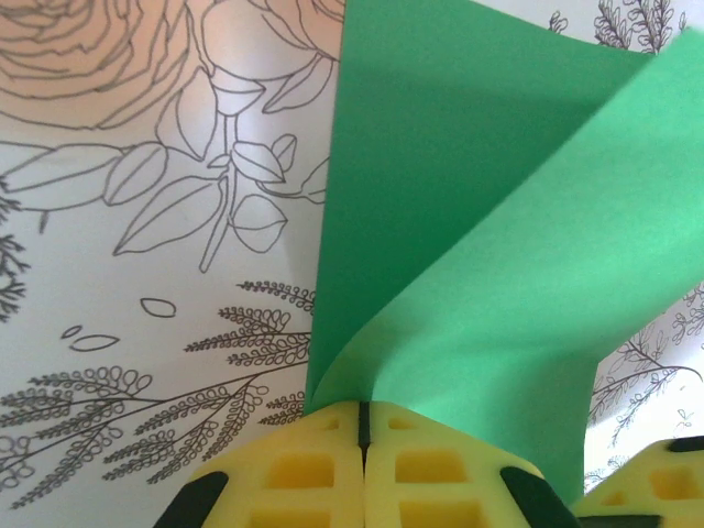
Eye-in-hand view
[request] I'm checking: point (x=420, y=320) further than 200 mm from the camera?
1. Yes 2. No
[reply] 2. No
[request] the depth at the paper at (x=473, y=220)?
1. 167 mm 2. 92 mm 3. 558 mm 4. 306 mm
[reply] 2. 92 mm
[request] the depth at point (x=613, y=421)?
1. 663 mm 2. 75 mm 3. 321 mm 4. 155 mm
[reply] 4. 155 mm
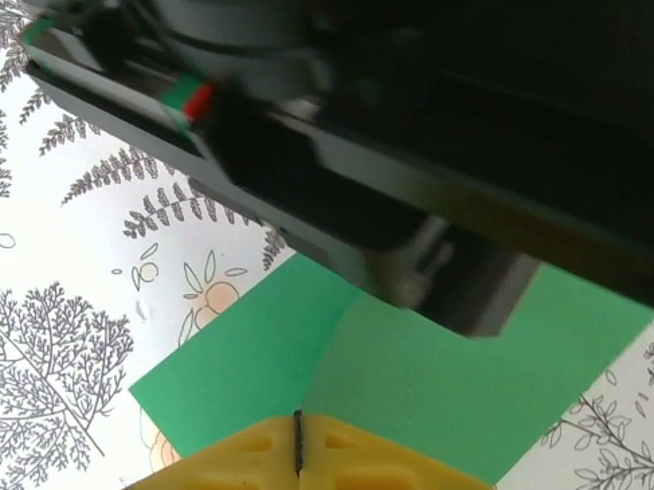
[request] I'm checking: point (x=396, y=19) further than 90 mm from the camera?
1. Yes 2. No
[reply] 2. No
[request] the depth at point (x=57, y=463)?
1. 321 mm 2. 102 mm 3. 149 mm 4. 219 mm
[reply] 3. 149 mm
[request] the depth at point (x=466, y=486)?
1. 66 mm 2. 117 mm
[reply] 1. 66 mm
